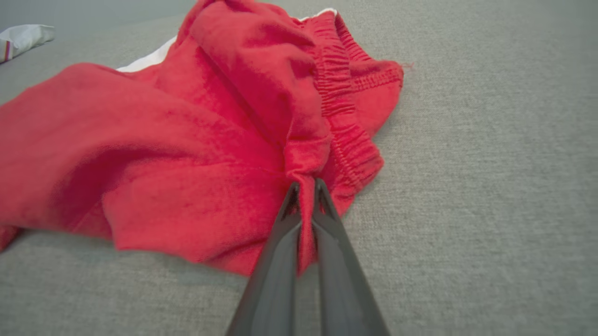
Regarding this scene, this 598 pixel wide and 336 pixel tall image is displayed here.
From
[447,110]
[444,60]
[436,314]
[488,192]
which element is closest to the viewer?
[436,314]

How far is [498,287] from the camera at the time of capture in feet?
0.275

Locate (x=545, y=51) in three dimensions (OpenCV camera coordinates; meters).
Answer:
(0.181, -0.085, 0.158)

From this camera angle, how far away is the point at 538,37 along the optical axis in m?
0.171

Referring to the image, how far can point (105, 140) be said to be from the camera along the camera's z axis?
0.104 m

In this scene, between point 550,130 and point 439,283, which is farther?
point 550,130

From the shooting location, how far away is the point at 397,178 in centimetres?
11.2

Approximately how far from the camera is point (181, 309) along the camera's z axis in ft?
0.311

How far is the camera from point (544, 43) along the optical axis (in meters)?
0.164

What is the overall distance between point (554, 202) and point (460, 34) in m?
0.150

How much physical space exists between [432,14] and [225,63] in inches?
8.29

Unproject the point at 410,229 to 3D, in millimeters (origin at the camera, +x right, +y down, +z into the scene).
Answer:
(49, 27, 99)

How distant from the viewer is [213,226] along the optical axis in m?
0.098

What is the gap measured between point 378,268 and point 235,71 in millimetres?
106

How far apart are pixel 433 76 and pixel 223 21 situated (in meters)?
0.133

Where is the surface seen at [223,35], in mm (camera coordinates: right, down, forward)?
(-35, -61, 106)

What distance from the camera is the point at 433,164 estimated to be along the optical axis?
11.4 cm

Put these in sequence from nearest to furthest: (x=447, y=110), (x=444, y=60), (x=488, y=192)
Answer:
(x=488, y=192) → (x=447, y=110) → (x=444, y=60)

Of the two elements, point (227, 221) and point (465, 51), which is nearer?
point (227, 221)

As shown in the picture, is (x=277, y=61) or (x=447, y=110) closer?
(x=277, y=61)

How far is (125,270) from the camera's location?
105 mm

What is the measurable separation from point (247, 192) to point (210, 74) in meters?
0.068

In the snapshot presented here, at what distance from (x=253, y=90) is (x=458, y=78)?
134 mm
